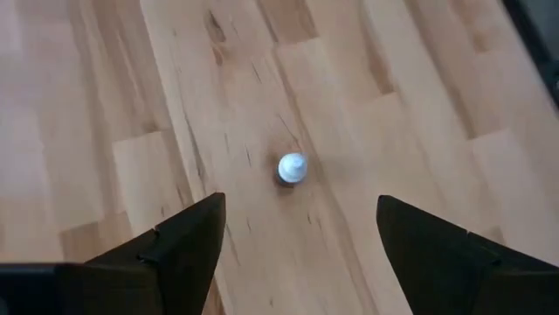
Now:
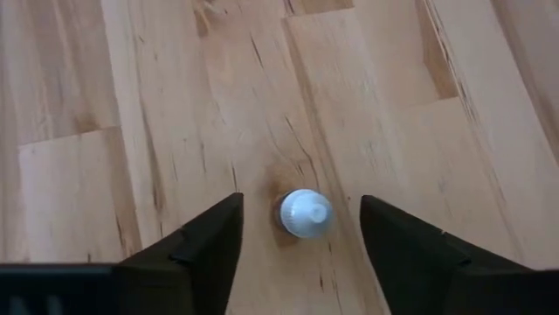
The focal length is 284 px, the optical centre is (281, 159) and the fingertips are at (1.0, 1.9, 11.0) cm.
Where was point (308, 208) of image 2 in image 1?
[291, 161]
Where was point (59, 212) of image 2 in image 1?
[141, 183]
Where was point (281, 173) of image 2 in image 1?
[278, 151]
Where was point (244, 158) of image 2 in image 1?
[253, 143]
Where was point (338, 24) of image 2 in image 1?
[310, 49]
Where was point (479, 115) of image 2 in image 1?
[411, 106]
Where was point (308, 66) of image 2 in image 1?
[291, 79]
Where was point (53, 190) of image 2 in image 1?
[135, 169]
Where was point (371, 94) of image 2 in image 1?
[335, 95]
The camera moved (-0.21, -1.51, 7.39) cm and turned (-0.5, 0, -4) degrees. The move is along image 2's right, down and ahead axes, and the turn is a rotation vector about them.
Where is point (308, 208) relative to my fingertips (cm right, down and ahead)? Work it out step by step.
In image 1: (291, 161)
Lens distortion: small
Corrected for the turn = (291, 161) rotated by (0.5, 0, 4) degrees = (291, 159)
Shift in y = 159 - 208 = -49 px
Pixels from centre = 159 - 159 = 0 px
Depth = (focal length * move down - pixels from centre * move ahead) / shift = (284 * (-1.51) - 0 * 7.39) / (-49) = (-428.84 - 0) / (-49) = -428.84 / (-49) = 8.8 cm
Right of the camera = (x - centre x) * depth / focal length = (308 - 281) * 8.8 / 284 = 0.8 cm
Down from the camera = (y - centre y) * depth / focal length = (208 - 159) * 8.8 / 284 = 1.5 cm
From the fingertips = (right, down, depth) - fingertips = (0.8, 1.5, 8.8) - (1.0, 1.9, 11.0) = (-0.2, -0.4, -2.2) cm
Between the fingers? maybe
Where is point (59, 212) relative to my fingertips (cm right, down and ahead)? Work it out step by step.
In image 1: (141, 183)
Lens distortion: small
Corrected for the turn = (141, 183) rotated by (0.5, 0, 4) degrees = (140, 171)
Shift in x = 140 - 59 = 81 px
Pixels from centre = 140 - 281 = -141 px
Depth = (focal length * move right - pixels from centre * move ahead) / shift = (284 * (-0.21) - (-141) * 7.39) / 81 = (-59.64 - (-1041.99)) / 81 = 982.35 / 81 = 12.1 cm
Right of the camera = (x - centre x) * depth / focal length = (59 - 281) * 12.1 / 284 = -9.5 cm
Down from the camera = (y - centre y) * depth / focal length = (212 - 159) * 12.1 / 284 = 2.3 cm
From the fingertips = (right, down, depth) - fingertips = (-9.5, 2.3, 12.1) - (1.0, 1.9, 11.0) = (-10.5, 0.4, 1.1) cm
Between the fingers? no
